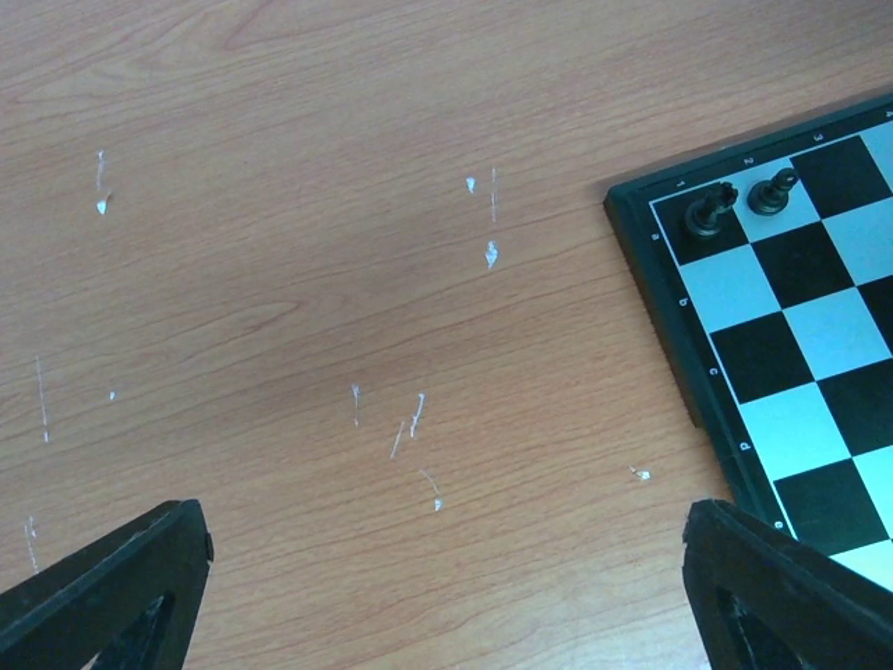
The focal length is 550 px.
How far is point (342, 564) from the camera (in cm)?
24.5
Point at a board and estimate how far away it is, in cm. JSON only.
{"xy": [770, 310], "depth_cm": 22.7}
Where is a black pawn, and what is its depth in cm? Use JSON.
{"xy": [768, 198], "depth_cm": 22.8}
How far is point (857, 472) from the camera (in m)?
0.210
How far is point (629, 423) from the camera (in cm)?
24.2
